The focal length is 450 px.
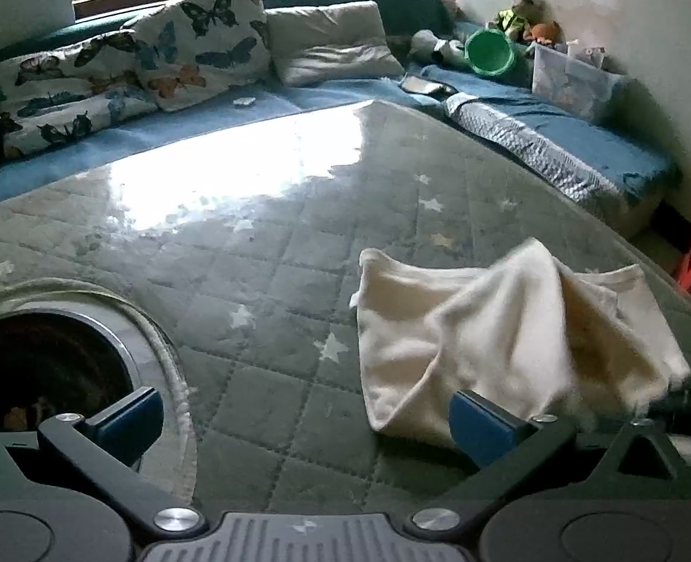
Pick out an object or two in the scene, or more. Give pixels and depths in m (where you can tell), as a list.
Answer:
- blue sofa (197, 127)
- cream cloth garment (502, 336): 0.241 m
- green bucket (489, 52): 1.811 m
- grey quilted table cover (245, 246): 0.375 m

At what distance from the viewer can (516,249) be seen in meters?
0.401

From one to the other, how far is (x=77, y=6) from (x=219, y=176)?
6.092 ft

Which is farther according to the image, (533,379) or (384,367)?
(384,367)

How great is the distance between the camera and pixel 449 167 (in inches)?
20.16

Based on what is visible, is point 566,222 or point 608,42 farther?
point 608,42

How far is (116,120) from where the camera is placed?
1345mm

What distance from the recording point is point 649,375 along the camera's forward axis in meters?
0.229

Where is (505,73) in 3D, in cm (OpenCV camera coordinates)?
(74.7, -93.8, 176.8)

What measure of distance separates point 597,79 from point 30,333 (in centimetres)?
190.6

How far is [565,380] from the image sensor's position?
208 millimetres

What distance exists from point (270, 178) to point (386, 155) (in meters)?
0.149

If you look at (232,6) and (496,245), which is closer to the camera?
(496,245)

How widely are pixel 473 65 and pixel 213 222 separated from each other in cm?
187.9

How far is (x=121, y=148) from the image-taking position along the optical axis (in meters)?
1.218

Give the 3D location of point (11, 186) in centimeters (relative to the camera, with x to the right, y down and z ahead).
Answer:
(-99.3, -28.9, 102.8)

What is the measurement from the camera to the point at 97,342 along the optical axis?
11.31 inches

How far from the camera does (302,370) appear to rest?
0.285 metres
